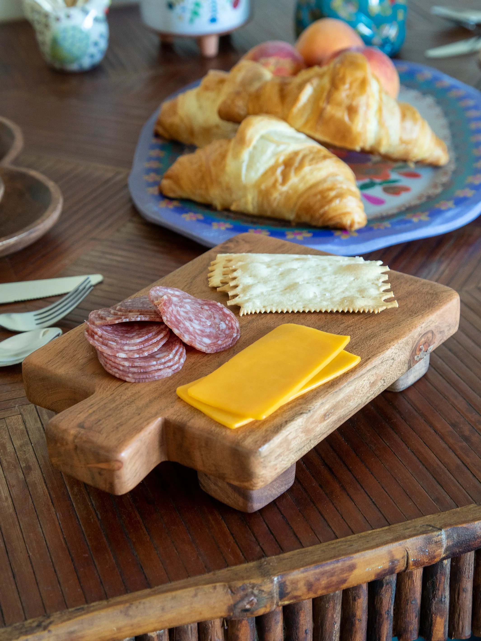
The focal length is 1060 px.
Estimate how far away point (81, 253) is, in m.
0.78
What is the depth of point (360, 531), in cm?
53.4
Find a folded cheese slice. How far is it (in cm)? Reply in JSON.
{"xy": [312, 384], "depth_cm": 53.8}
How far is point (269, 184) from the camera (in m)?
0.78
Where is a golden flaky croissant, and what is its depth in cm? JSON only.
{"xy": [342, 111], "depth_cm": 83.0}
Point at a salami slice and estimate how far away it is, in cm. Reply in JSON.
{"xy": [139, 375], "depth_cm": 55.2}
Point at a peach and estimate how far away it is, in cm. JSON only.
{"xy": [378, 67], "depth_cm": 92.3}
